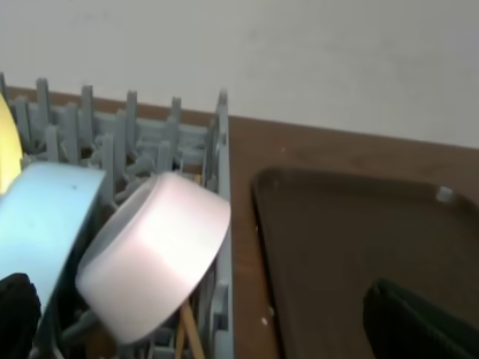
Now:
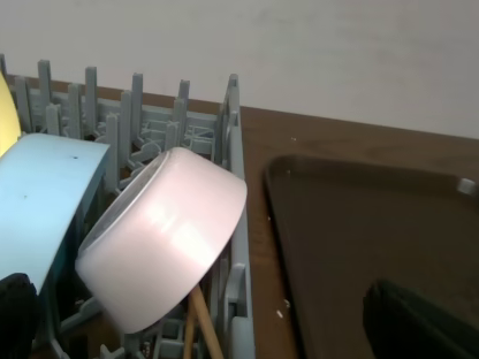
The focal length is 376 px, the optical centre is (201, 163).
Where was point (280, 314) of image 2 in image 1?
[265, 321]
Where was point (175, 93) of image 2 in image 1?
[168, 105]
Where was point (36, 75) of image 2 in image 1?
[34, 89]
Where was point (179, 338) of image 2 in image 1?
[170, 346]
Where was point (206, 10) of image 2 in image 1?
[197, 26]
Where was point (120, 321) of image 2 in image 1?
[116, 331]
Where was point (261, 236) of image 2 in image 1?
[249, 246]
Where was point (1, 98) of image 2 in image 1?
[4, 122]
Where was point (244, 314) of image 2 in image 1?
[226, 328]
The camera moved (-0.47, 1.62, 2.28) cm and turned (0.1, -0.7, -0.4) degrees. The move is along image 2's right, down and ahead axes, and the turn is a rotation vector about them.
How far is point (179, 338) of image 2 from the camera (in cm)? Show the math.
Match in image 1: (170, 346)
Lens distortion: small
Corrected for the turn = (170, 346) rotated by (-0.1, 0.7, 0.4) degrees = (173, 346)
Disparity in y = 346 - 338 = 8 px, too small to triangulate
Depth by eye: about 24.0 cm
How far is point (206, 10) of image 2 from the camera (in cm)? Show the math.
Match in image 1: (197, 26)
Lens distortion: small
Corrected for the turn = (197, 26) rotated by (-0.1, 0.7, 0.4) degrees = (203, 27)
Disparity in y = 27 - 10 = 17 px
Pixels from centre = 27 - 163 = -136 px
Depth = (focal length * move down - pixels from centre * move ahead) / disparity = (376 * 1.62 - (-136) * 2.28) / 17 = (609.12 - (-310.08)) / 17 = 919.2 / 17 = 54.1 cm
